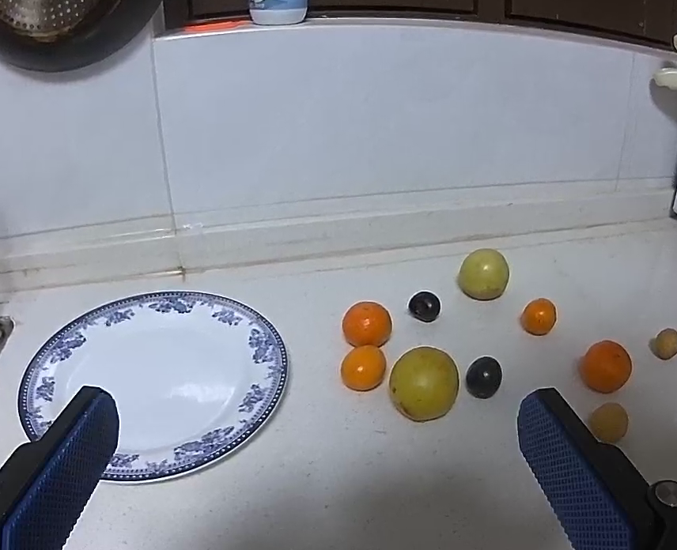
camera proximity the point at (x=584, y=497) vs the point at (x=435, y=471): the point at (x=584, y=497)
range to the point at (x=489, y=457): 32.1 centimetres
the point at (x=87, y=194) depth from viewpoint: 43.5 centimetres
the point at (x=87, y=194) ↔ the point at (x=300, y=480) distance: 33.8 centimetres
